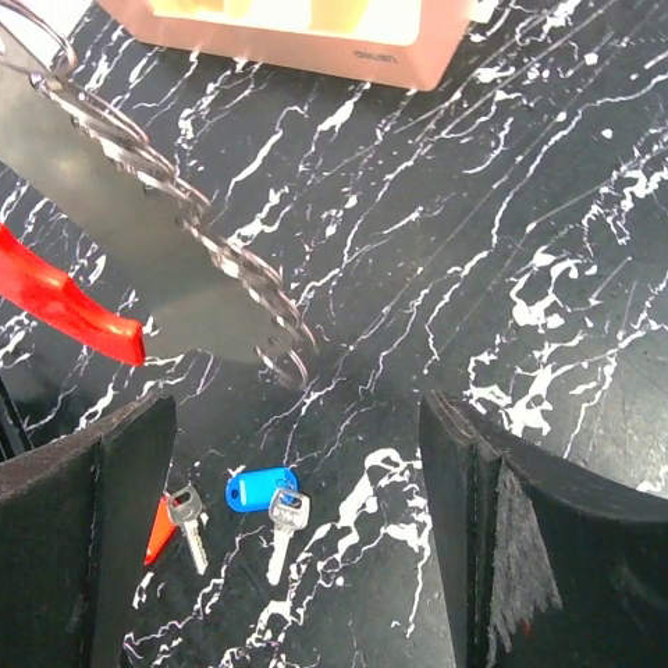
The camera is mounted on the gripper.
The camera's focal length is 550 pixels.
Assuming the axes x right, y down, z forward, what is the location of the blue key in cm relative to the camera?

-4.4, 8.8, 32.3

